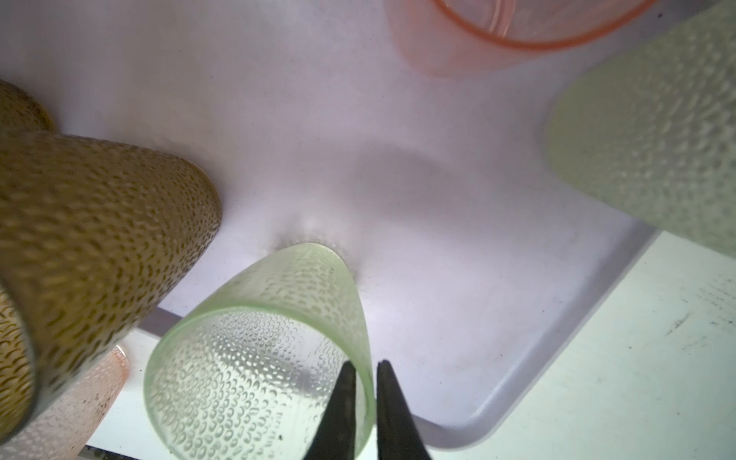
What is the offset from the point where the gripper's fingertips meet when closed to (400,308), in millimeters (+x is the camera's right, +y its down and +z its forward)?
(21, -3, 64)

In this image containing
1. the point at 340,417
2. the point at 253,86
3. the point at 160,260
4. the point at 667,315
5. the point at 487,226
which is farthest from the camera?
the point at 667,315

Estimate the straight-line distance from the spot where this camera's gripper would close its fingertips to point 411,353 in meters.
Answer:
0.085

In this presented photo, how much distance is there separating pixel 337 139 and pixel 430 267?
0.276ft

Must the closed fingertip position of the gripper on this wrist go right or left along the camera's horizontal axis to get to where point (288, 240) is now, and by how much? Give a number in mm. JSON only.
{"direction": "left", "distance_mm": 43}

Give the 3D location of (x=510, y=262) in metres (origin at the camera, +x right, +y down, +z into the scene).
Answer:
(0.083, 0.020, 0.150)

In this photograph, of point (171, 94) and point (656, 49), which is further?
point (171, 94)

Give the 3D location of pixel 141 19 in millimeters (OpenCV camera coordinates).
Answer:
(-100, -86, 115)

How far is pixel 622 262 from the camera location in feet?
0.475

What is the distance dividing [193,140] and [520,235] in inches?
7.08

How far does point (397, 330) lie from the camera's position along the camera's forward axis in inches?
6.43

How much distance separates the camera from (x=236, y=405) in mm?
106

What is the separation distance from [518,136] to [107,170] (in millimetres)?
167

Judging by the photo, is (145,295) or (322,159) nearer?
(145,295)

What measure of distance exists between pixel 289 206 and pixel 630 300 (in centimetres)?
21.4

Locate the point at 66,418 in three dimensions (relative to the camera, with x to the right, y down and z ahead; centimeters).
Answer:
(-15.9, 9.6, 13.7)

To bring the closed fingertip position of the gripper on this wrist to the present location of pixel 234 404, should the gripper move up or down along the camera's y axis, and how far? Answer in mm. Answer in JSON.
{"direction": "down", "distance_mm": 18}

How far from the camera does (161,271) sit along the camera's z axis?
0.092 m

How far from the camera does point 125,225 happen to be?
78 millimetres

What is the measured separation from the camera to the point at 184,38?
11.7 centimetres

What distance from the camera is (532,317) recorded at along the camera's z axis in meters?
0.160

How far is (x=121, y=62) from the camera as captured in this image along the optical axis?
120 mm

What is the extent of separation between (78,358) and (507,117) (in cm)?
17.5

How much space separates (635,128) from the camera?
3.33 inches

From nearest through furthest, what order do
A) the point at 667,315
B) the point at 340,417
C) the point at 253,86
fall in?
the point at 340,417, the point at 253,86, the point at 667,315

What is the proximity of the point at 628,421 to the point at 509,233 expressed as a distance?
0.590 feet
